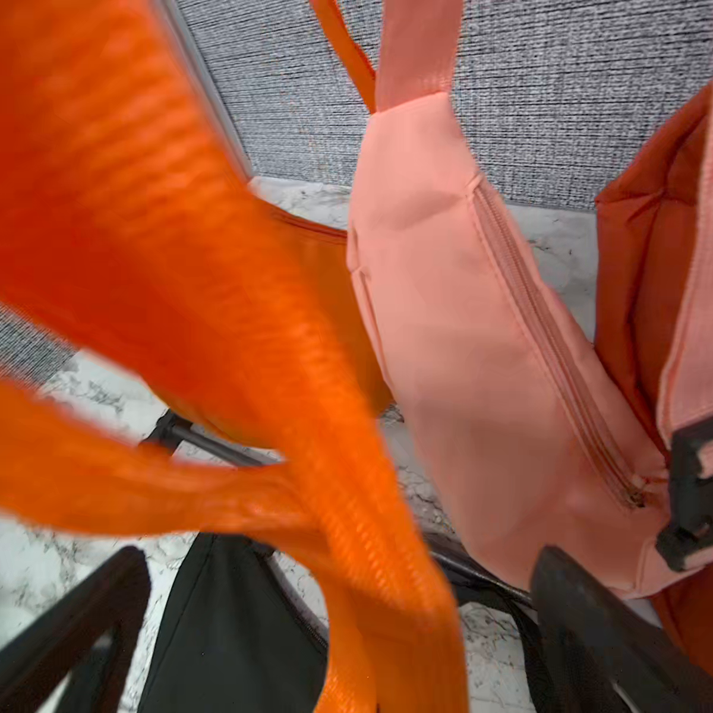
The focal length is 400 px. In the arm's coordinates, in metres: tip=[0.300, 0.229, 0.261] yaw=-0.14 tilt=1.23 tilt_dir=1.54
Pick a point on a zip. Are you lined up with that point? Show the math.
Zip: pixel (584, 414)
Where the gripper would land if lowered straight down: (448, 681)
Error right in the image ≈ 0.100 m
Error up in the image ≈ 0.091 m
Image right, in the arm's axes = (cos(yaw), sin(yaw)) = (cos(-0.14), sin(-0.14)) = (0.990, -0.140)
Image up, in the arm's axes = (-sin(yaw), cos(yaw)) = (0.140, 0.990)
Move = error right * image right + error up * image up = 0.100 * (0.990, -0.140) + 0.091 * (0.140, 0.990) = (0.112, 0.076) m
Target = tip + move = (0.300, 0.229) + (0.112, 0.076) = (0.412, 0.305) m
Length of the move = sqrt(0.112^2 + 0.076^2) = 0.135 m
Lined up (within 0.02 m)? 0.135 >= 0.02, so no
